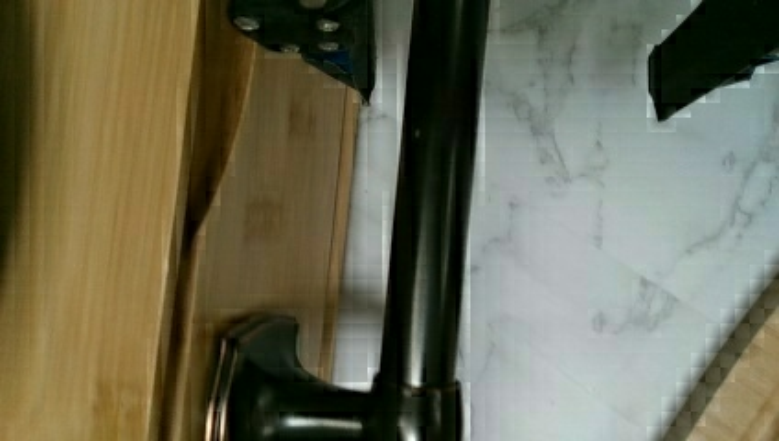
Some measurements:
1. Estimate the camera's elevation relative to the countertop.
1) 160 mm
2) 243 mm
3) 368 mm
2
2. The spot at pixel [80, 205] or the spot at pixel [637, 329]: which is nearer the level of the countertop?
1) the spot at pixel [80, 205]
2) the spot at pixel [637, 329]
2
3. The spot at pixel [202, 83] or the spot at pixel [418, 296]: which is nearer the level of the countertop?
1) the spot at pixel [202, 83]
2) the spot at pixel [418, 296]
2
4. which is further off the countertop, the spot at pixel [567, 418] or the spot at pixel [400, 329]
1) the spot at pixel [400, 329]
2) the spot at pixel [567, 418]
1
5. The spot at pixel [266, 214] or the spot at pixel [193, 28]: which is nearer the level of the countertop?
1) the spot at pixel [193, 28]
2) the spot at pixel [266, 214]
2
